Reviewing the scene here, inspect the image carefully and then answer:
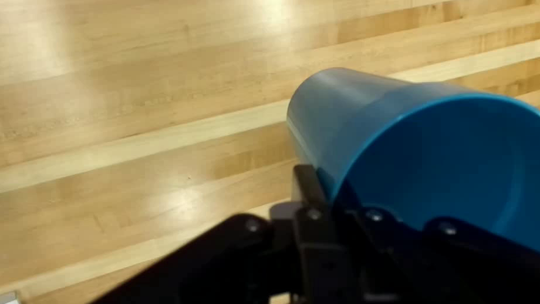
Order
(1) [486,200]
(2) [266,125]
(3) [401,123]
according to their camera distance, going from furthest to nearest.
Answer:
(2) [266,125], (3) [401,123], (1) [486,200]

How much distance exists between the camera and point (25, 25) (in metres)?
0.387

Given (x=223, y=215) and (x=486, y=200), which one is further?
(x=223, y=215)

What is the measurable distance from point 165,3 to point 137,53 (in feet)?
0.188

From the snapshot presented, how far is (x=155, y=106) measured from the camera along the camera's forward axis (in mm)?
459

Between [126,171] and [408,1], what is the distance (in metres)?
0.397

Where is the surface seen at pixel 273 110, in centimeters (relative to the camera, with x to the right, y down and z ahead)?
(0.3, -5.0, 51.7)

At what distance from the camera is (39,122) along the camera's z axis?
416 millimetres

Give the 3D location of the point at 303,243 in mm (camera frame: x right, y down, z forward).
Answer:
(8, 23, 109)

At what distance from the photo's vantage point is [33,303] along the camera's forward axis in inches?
18.65

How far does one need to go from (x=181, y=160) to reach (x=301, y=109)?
0.295 m

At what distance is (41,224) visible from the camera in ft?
1.476

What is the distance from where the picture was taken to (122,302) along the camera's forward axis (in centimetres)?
8.9

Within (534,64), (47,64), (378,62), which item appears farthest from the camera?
(534,64)

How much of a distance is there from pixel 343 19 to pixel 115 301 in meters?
0.482

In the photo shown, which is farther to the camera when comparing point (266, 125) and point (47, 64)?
point (266, 125)

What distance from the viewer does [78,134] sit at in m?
0.436

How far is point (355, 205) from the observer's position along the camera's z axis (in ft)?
0.463

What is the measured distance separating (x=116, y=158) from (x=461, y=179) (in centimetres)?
35.9

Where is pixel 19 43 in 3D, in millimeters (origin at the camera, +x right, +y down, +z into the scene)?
(-235, -101, 390)

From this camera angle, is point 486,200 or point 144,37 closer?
point 486,200

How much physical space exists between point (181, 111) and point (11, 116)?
16.8 cm

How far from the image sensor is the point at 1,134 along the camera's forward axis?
1.335 ft
